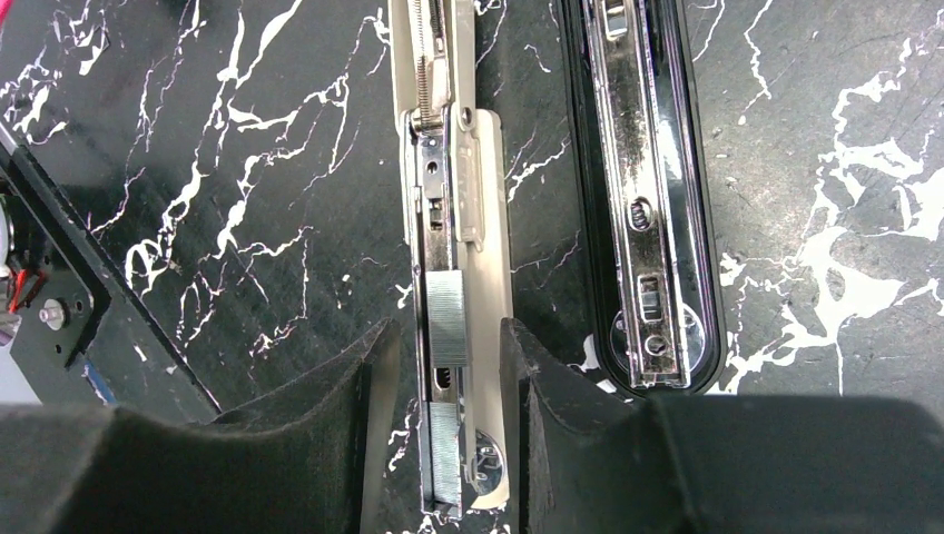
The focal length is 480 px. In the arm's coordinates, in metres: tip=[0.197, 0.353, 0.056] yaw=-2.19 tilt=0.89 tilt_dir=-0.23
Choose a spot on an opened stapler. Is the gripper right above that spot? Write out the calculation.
Opened stapler: at (490, 167)
Going straight down, the gripper lands at: (460, 323)
Error right in the picture ~ 0.002 m
Error up in the picture ~ 0.053 m
Picture right, in the arm's axes = (cos(yaw), sin(yaw)) = (cos(-2.19), sin(-2.19)) = (-0.580, -0.814)
Picture up, in the arm's axes = (-sin(yaw), cos(yaw)) = (0.814, -0.580)
Move = error right * picture right + error up * picture up = 0.002 * (-0.580, -0.814) + 0.053 * (0.814, -0.580) = (0.042, -0.032) m
New position = tip + move = (0.197, 0.353) + (0.042, -0.032) = (0.239, 0.321) m
Length of the move = sqrt(0.042**2 + (-0.032)**2) = 0.053 m
Lined up (within 0.02 m)? 0.053 >= 0.02, so no
